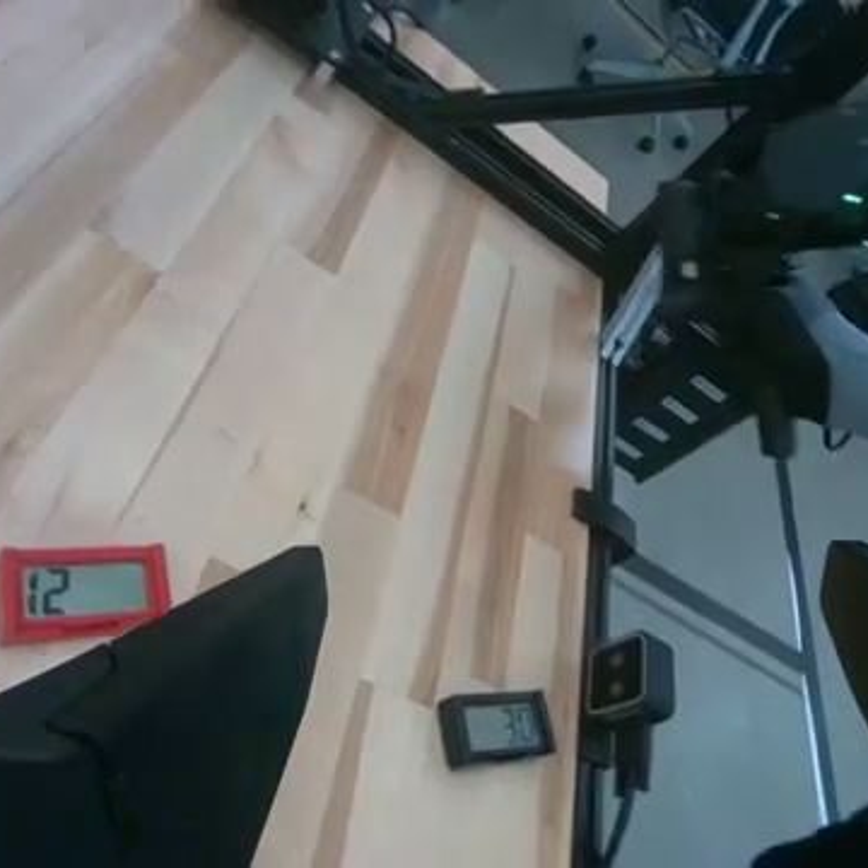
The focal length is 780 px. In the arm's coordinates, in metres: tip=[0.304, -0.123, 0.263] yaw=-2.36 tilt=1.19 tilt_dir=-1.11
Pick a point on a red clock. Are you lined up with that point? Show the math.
Red clock: pixel (71, 591)
Going straight down, the gripper lands: below the image
Error right in the image ≈ -0.040 m
Error up in the image ≈ 0.107 m
Image right, in the arm's axes = (cos(yaw), sin(yaw)) = (cos(-2.36), sin(-2.36)) = (-0.710, -0.704)
Image up, in the arm's axes = (-sin(yaw), cos(yaw)) = (0.704, -0.710)
Move = error right * image right + error up * image up = -0.040 * (-0.710, -0.704) + 0.107 * (0.704, -0.710) = (0.104, -0.048) m
Target = tip + move = (0.304, -0.123) + (0.104, -0.048) = (0.408, -0.171) m
Distance to move = sqrt(0.104^2 + (-0.048)^2) = 0.115 m
Lined up (within 0.02 m)? 0.115 >= 0.02, so no
